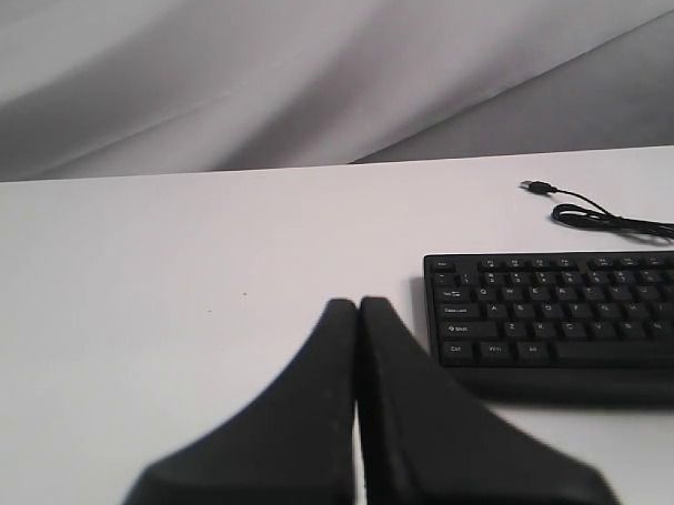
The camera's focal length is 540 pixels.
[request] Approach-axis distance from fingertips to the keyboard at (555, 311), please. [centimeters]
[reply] Approximately 22.2 centimeters
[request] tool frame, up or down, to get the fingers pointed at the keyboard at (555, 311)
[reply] Down
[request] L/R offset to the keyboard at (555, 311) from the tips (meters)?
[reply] Right 0.134 meters
